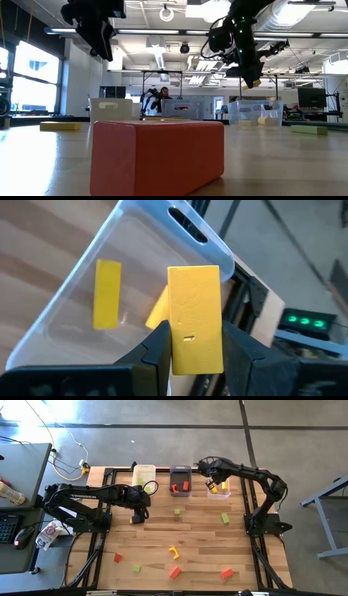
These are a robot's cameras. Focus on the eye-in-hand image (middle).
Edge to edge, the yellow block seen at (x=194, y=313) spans 26 mm.
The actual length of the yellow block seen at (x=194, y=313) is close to 55 mm.
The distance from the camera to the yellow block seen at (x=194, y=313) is 89 mm.
